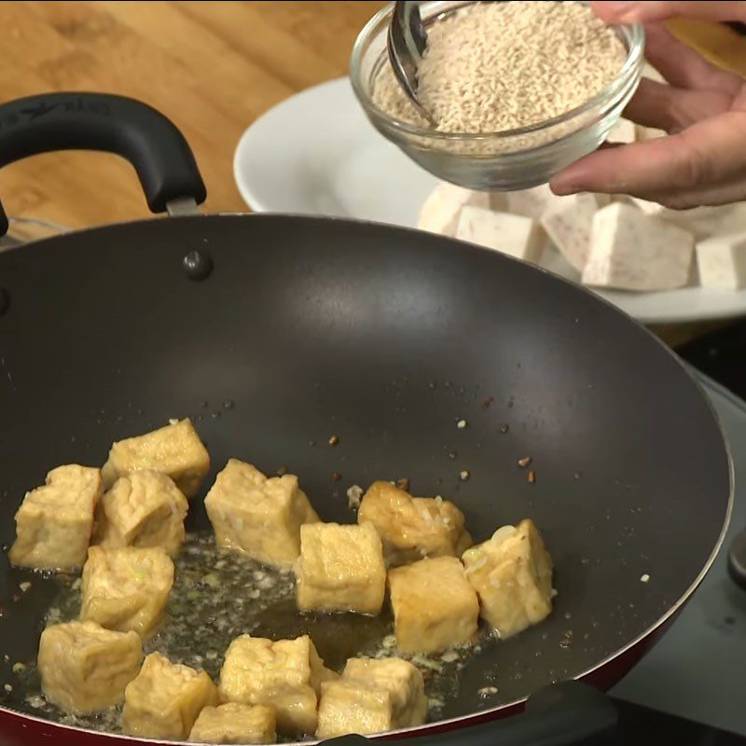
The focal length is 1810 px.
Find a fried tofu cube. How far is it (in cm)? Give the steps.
Position in the image: (512, 578)
Edges: (508, 526), (514, 634)
Apparent span = sqrt((514 - 508)**2 + (634 - 526)**2) = 108 px
Actual span ~ 3.3 cm
Distance from the camera = focal length * actual span / apparent span = 1810 * 3.3 / 108 = 55.3 cm
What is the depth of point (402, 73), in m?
0.585
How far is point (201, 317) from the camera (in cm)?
64.3
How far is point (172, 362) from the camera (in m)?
0.640
